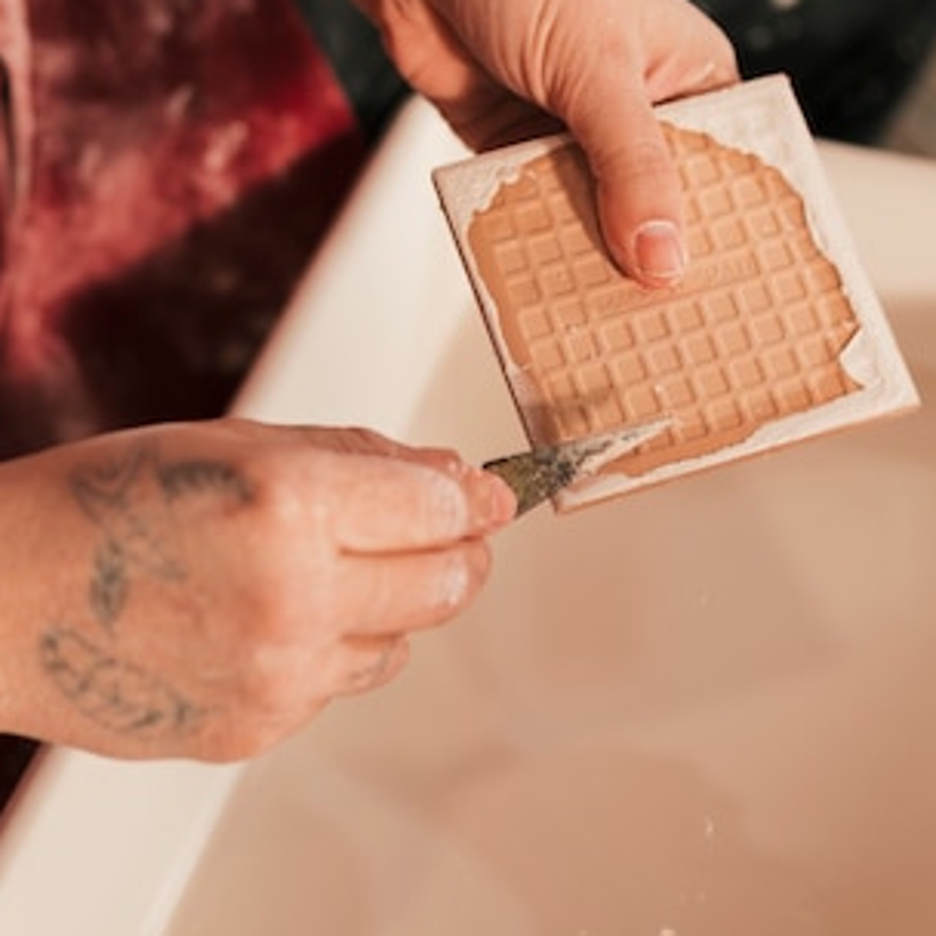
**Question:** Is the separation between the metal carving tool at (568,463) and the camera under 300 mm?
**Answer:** no

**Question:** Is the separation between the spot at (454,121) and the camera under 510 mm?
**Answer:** no

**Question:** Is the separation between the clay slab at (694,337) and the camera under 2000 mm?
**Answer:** yes

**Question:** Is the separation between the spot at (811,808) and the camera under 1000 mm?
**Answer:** yes

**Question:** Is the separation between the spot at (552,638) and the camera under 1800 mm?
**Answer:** yes

